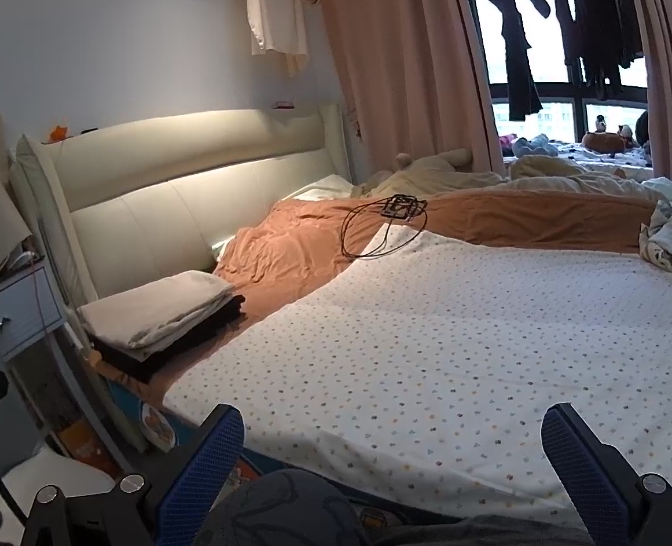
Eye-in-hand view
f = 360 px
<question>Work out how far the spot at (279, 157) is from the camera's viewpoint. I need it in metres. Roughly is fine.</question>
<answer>approx. 1.7 metres</answer>
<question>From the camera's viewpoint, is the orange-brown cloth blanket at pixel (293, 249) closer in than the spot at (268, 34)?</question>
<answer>yes</answer>
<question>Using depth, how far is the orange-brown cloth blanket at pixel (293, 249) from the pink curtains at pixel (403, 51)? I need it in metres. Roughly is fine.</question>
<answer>approx. 1.4 metres</answer>
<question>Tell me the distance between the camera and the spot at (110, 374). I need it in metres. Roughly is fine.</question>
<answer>approx. 0.7 metres</answer>
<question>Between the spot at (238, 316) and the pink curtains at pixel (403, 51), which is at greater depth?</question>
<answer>the pink curtains at pixel (403, 51)</answer>
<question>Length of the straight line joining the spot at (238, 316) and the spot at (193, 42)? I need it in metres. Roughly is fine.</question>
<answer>approx. 1.4 metres</answer>
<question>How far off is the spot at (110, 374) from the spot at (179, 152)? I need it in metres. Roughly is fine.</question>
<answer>approx. 0.9 metres</answer>
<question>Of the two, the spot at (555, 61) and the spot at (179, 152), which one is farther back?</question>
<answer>the spot at (555, 61)</answer>
